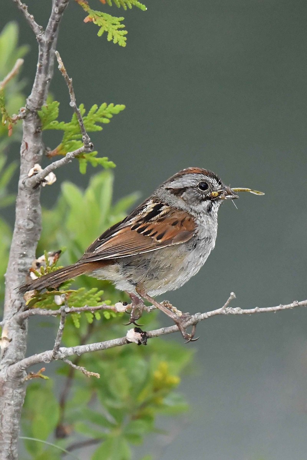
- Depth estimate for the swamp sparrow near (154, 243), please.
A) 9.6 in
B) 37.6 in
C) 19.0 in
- C
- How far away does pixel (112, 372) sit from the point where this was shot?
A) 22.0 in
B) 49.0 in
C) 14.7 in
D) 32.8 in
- A
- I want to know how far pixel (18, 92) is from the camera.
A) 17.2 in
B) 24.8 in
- B
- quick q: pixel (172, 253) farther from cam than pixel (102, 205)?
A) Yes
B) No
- B
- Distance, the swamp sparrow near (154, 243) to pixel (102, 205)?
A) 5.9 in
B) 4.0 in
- B
